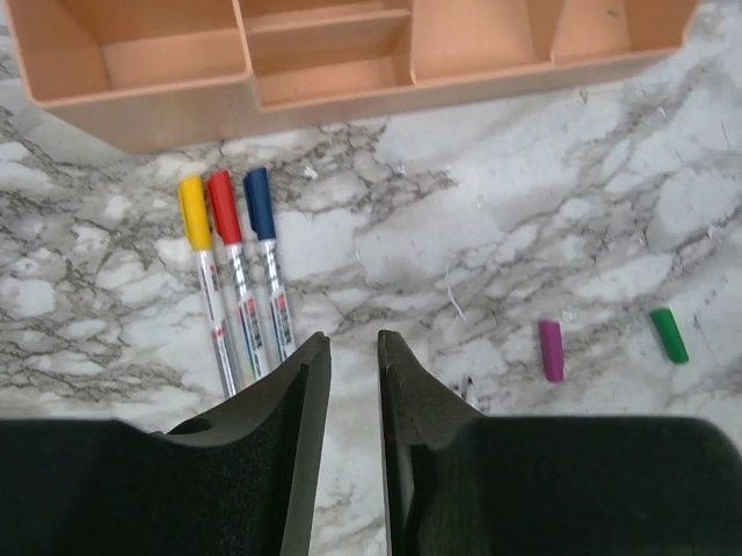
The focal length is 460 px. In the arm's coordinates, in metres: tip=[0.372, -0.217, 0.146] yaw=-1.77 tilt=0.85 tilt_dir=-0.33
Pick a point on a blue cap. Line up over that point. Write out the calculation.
Blue cap: at (257, 205)
Going straight down, the gripper lands at: (330, 306)
Gap right in the picture ~ -0.042 m
Gap up in the picture ~ 0.060 m
Picture right, in the arm's axes = (cos(yaw), sin(yaw)) = (cos(-1.77), sin(-1.77)) = (-0.198, -0.980)
Picture up, in the arm's axes = (-sin(yaw), cos(yaw)) = (0.980, -0.198)
Move = gap right * picture right + gap up * picture up = -0.042 * (-0.198, -0.980) + 0.060 * (0.980, -0.198) = (0.067, 0.029) m
New position = tip + move = (0.372, -0.217) + (0.067, 0.029) = (0.439, -0.188) m
Length of the move = sqrt(0.067**2 + 0.029**2) = 0.073 m
Lined up to begin with (within 0.02 m)? 0.073 >= 0.02, so no
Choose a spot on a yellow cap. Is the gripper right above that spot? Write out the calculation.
Yellow cap: at (195, 216)
Going straight down, the gripper lands at: (330, 306)
Gap right in the picture ~ -0.076 m
Gap up in the picture ~ 0.053 m
Picture right, in the arm's axes = (cos(yaw), sin(yaw)) = (cos(-1.77), sin(-1.77)) = (-0.198, -0.980)
Picture up, in the arm's axes = (-sin(yaw), cos(yaw)) = (0.980, -0.198)
Move = gap right * picture right + gap up * picture up = -0.076 * (-0.198, -0.980) + 0.053 * (0.980, -0.198) = (0.067, 0.064) m
New position = tip + move = (0.372, -0.217) + (0.067, 0.064) = (0.439, -0.153) m
Length of the move = sqrt(0.067**2 + 0.064**2) = 0.093 m
Lined up (within 0.02 m)? 0.093 >= 0.02, so no
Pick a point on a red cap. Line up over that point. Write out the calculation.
Red cap: at (223, 209)
Going straight down, the gripper lands at: (330, 306)
Gap right in the picture ~ -0.061 m
Gap up in the picture ~ 0.057 m
Picture right, in the arm's axes = (cos(yaw), sin(yaw)) = (cos(-1.77), sin(-1.77)) = (-0.198, -0.980)
Picture up, in the arm's axes = (-sin(yaw), cos(yaw)) = (0.980, -0.198)
Move = gap right * picture right + gap up * picture up = -0.061 * (-0.198, -0.980) + 0.057 * (0.980, -0.198) = (0.068, 0.048) m
New position = tip + move = (0.372, -0.217) + (0.068, 0.048) = (0.440, -0.169) m
Length of the move = sqrt(0.068**2 + 0.048**2) = 0.083 m
Lined up to begin with (within 0.02 m)? 0.083 >= 0.02, so no
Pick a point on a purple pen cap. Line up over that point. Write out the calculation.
Purple pen cap: at (550, 350)
Going straight down, the gripper lands at: (330, 306)
Gap right in the picture ~ 0.140 m
Gap up in the picture ~ -0.031 m
Picture right, in the arm's axes = (cos(yaw), sin(yaw)) = (cos(-1.77), sin(-1.77)) = (-0.198, -0.980)
Picture up, in the arm's axes = (-sin(yaw), cos(yaw)) = (0.980, -0.198)
Move = gap right * picture right + gap up * picture up = 0.140 * (-0.198, -0.980) + (-0.031) * (0.980, -0.198) = (-0.058, -0.131) m
New position = tip + move = (0.372, -0.217) + (-0.058, -0.131) = (0.314, -0.348) m
Length of the move = sqrt((-0.058)**2 + (-0.131)**2) = 0.143 m
Lined up to begin with (within 0.02 m)? 0.143 >= 0.02, so no
